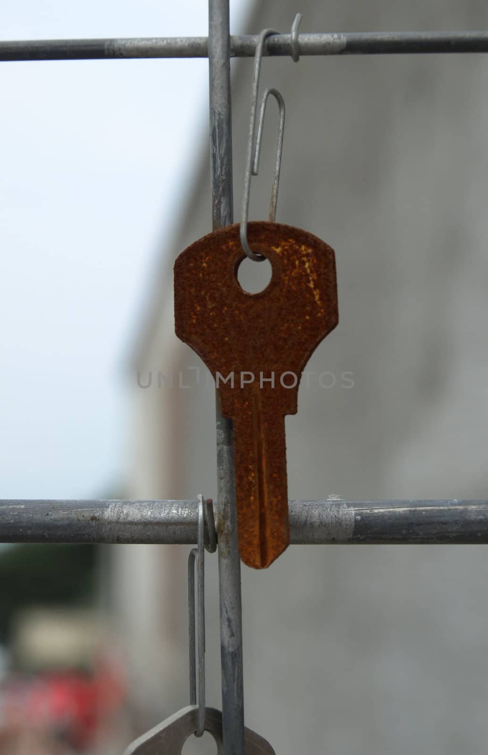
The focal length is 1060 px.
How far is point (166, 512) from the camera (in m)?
0.18
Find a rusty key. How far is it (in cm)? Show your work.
Position in the image: (256, 355)
Edges: (256, 222), (262, 566)
Apparent size = √((262 − 256)² + (566 − 222)²) = 344 px
Actual size ≈ 5.2 cm
Depth = focal length × actual size / apparent size = 1060 × 5.2 / 344 = 16.0 cm
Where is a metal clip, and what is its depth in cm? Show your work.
Position in the image: (199, 563)
Edges: (195, 733), (202, 495)
Apparent size = √((202 − 195)² + (733 − 495)²) = 238 px
Actual size ≈ 3.8 cm
Depth = focal length × actual size / apparent size = 1060 × 3.8 / 238 = 16.9 cm
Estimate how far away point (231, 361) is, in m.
0.16
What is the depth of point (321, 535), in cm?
17.6
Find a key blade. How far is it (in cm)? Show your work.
Position in the image: (260, 479)
Edges: (257, 386), (263, 567)
Apparent size = √((263 − 257)² + (567 − 386)²) = 181 px
Actual size ≈ 2.7 cm
Depth = focal length × actual size / apparent size = 1060 × 2.7 / 181 = 15.8 cm
